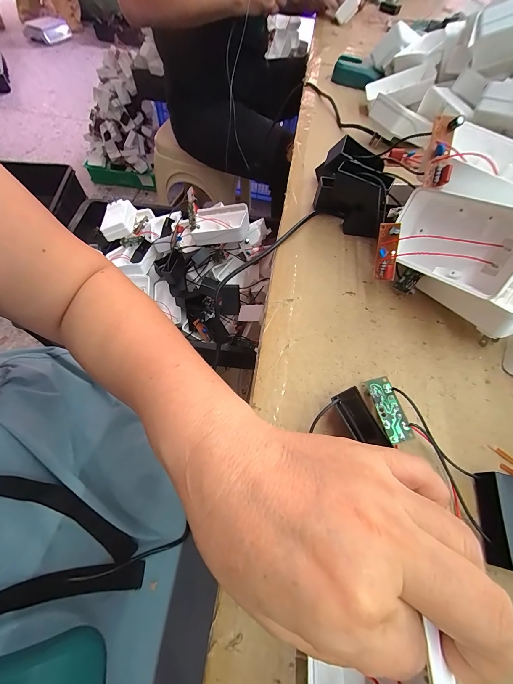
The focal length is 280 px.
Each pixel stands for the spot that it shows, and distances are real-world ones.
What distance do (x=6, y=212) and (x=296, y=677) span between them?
0.292 m

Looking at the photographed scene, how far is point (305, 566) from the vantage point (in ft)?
0.284

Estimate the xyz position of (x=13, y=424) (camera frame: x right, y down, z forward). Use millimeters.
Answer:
(-233, 79, 264)

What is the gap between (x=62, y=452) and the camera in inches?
11.50

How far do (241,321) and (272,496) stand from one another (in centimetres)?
38.1

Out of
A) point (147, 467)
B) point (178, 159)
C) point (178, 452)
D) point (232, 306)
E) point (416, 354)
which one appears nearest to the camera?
point (178, 452)

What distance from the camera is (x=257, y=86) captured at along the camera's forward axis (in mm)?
716

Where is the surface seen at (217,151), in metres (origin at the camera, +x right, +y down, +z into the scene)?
(-0.115, -0.565, 0.818)

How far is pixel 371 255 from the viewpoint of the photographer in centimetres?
27.9

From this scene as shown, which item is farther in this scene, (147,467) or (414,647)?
(147,467)

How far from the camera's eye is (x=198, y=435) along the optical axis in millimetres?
127

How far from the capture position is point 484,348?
23.0 cm

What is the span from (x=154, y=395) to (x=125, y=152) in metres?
1.741

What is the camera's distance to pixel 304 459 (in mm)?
118

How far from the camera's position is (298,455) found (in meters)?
0.120

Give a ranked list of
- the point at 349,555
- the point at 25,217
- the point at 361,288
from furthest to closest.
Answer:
the point at 361,288 → the point at 25,217 → the point at 349,555

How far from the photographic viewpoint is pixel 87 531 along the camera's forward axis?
316mm

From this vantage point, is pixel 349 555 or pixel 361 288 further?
pixel 361 288

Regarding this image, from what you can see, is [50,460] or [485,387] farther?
[50,460]

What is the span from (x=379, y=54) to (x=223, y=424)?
0.633 m

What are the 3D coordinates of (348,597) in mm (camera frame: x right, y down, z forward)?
(26, 73, 79)

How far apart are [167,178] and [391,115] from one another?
0.863 meters

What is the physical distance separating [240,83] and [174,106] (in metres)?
0.227
